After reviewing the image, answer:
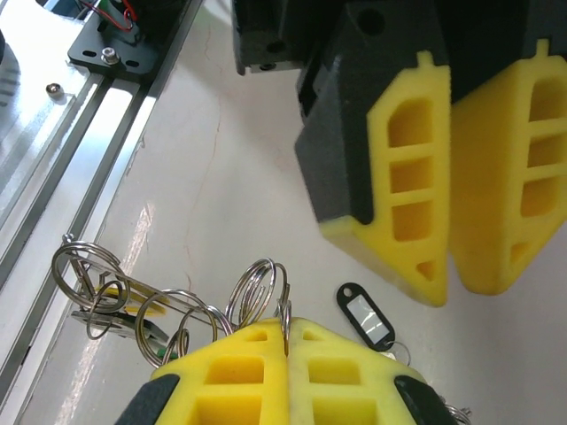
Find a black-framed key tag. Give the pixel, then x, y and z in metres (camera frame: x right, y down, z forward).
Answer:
(365, 315), at (0.055, 0.068, 0.228)

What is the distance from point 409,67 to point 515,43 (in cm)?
2.9

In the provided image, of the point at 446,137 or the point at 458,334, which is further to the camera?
the point at 458,334

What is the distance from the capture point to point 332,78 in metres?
0.074

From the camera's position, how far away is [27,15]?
29.8cm

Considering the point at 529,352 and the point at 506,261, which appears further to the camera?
the point at 529,352

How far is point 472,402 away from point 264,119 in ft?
0.813

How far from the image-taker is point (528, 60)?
0.080 metres

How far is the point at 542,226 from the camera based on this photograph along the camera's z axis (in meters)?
0.091

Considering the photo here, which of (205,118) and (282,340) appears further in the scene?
(205,118)

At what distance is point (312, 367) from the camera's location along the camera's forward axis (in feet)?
0.230

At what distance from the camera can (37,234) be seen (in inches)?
8.72

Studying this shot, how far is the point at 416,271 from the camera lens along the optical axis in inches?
3.44

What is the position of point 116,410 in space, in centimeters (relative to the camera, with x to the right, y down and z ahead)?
(-8.9, 10.7, 18.6)

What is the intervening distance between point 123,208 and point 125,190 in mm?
14

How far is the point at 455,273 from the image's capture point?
25.3 cm

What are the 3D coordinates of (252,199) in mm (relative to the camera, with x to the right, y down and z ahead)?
(-22, -9, 254)

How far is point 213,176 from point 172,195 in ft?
0.106
